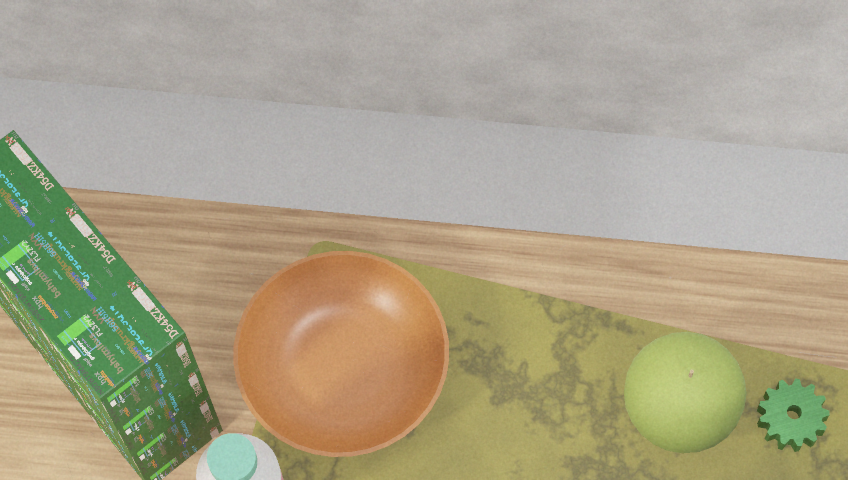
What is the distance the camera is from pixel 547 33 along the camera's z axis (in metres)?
2.004

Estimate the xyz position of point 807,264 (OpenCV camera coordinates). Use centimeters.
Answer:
(26.6, 1.7, 150.6)

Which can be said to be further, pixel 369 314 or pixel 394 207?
pixel 394 207

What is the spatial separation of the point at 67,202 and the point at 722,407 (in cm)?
43.9

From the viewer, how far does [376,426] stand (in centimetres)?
145.8

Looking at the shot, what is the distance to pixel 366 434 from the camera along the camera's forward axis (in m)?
1.454

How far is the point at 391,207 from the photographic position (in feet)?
7.132

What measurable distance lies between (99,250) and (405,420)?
267mm

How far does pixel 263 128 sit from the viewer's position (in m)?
2.207

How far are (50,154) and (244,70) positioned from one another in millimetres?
222

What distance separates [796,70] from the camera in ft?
6.629

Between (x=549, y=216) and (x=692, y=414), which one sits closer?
(x=692, y=414)

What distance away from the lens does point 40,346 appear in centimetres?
141.7

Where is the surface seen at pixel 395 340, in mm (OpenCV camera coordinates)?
(-20, 69, 1487)

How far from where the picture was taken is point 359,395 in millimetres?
1473

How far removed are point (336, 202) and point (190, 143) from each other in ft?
0.535

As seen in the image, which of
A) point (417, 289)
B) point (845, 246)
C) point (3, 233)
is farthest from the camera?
point (845, 246)
